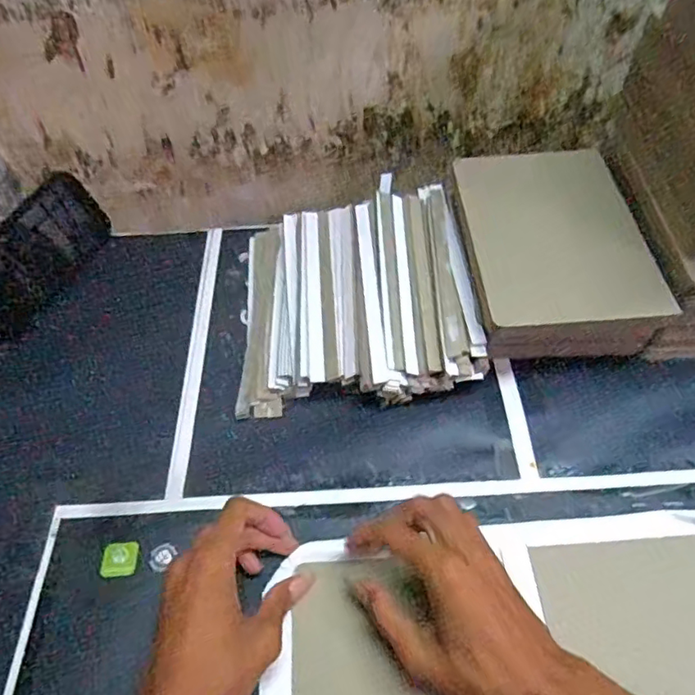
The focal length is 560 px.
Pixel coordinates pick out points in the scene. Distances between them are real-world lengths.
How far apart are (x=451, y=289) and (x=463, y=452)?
0.146 meters

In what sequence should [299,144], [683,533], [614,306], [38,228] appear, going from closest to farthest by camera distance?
[683,533], [614,306], [38,228], [299,144]

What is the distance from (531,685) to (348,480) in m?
0.196

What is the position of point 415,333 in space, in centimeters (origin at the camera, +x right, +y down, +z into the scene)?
(5.9, -1.2, 48.8)

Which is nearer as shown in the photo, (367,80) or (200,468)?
(200,468)

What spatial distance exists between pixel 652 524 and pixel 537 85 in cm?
47.0

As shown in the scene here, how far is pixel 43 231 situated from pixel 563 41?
567mm

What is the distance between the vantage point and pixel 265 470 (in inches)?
18.32

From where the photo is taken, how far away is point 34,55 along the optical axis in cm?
55.0

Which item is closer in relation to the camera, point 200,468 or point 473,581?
point 473,581

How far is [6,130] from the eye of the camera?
23.78 inches

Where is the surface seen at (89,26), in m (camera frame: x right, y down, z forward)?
(-0.244, -0.304, 0.534)

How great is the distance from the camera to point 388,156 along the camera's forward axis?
674 mm

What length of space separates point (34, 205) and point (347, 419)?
0.380 metres

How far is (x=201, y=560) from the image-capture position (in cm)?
34.2

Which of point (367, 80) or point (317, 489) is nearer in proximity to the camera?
point (317, 489)

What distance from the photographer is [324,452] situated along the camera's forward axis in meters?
0.472

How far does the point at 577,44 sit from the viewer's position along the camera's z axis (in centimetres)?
59.3

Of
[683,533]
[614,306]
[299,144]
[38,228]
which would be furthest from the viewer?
[299,144]

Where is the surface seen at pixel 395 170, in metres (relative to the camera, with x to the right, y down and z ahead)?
(0.058, -0.215, 0.685)

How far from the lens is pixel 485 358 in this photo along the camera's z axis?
0.475 m

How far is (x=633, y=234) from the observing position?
1.624 feet

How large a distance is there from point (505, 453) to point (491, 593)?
6.15 inches
